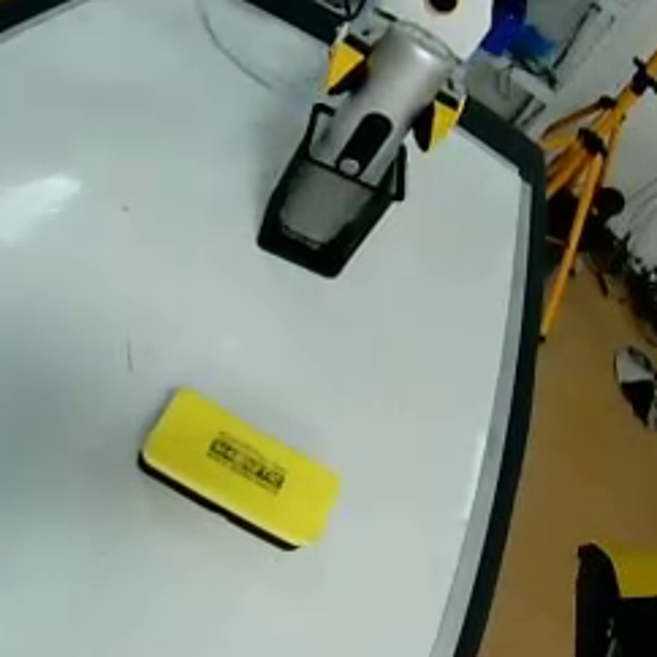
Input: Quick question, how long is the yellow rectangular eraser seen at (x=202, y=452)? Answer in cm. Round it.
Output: 11 centimeters.
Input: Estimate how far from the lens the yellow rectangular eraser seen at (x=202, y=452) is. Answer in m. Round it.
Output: 0.30 meters.
